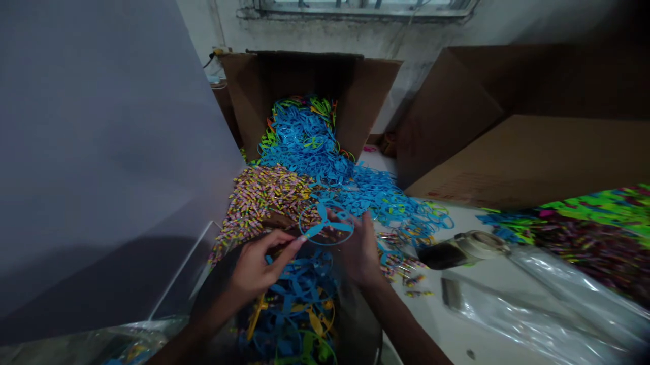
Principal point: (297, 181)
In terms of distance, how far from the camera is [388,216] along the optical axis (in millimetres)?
567

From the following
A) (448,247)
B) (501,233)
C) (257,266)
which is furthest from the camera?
(501,233)

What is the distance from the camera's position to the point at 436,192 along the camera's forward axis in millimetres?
612

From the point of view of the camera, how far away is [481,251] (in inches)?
13.05

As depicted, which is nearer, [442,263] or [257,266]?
[257,266]

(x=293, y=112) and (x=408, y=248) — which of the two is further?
(x=293, y=112)

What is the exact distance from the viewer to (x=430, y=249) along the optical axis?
44.2 centimetres

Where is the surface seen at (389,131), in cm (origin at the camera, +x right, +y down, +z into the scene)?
(57.5, -41.3, 100.2)

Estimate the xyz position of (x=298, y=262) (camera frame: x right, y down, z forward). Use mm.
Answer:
(1, 257, 382)

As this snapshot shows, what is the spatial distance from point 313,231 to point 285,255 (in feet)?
0.21

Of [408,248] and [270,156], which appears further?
[270,156]

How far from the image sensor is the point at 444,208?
2.138 feet

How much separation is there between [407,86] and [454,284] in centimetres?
109.8

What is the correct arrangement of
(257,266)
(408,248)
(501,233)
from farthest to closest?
(501,233) > (408,248) > (257,266)

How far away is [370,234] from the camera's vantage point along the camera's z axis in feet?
0.83

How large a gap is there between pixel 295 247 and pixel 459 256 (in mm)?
438

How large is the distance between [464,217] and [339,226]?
675mm

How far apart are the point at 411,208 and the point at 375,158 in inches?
19.72

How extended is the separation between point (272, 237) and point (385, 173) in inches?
31.14

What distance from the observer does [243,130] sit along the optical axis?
24.86 inches

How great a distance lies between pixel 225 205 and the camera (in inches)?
20.90

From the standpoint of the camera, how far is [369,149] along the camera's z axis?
1.05 metres

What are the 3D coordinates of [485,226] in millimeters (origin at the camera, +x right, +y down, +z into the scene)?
(695, 223, 591)
